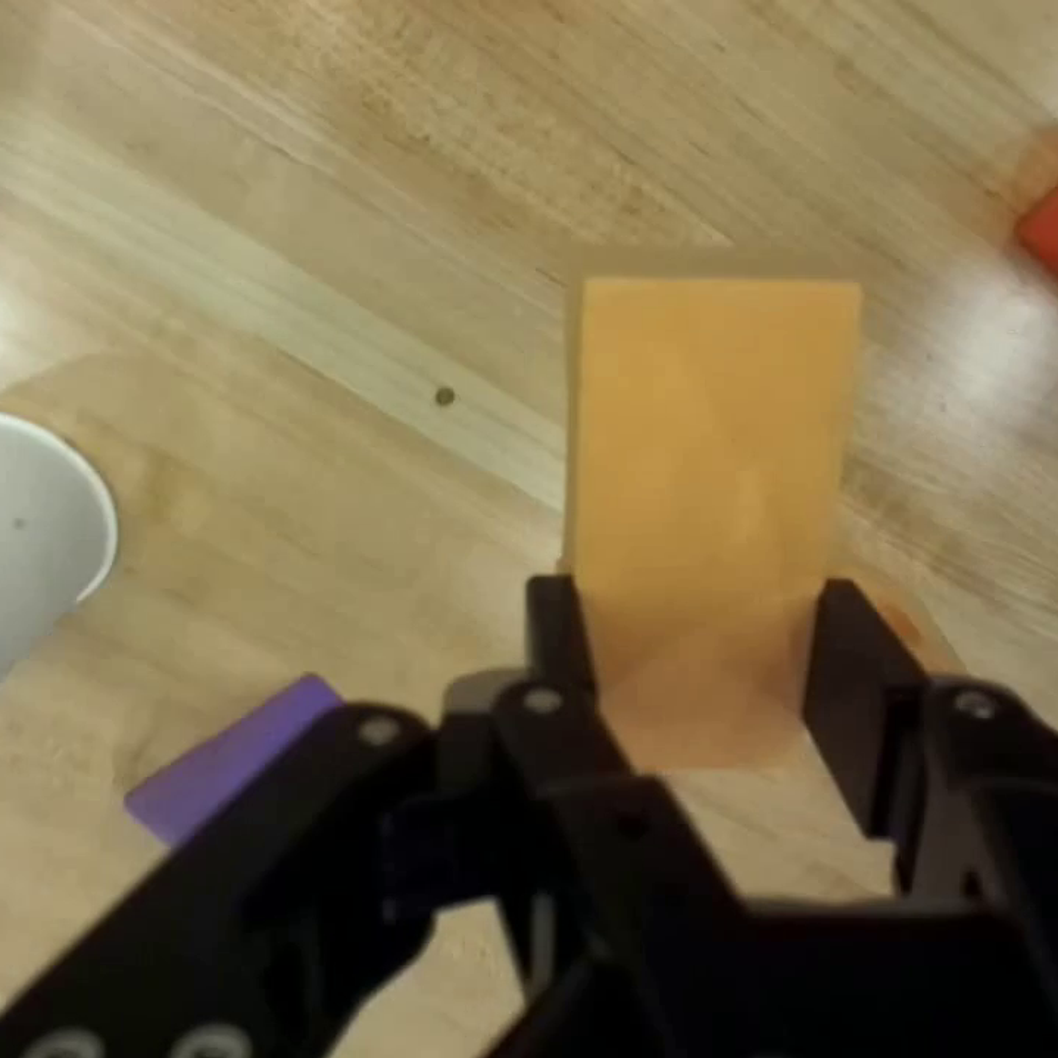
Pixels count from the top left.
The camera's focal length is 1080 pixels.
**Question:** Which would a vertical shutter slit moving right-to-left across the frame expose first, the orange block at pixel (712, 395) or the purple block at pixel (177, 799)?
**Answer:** The orange block.

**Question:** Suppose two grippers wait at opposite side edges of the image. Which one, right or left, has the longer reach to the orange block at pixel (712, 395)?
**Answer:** Left.

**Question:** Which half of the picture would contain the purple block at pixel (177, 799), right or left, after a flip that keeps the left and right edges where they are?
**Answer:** Left.

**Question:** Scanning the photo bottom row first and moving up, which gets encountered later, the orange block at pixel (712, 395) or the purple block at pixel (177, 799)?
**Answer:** The orange block.

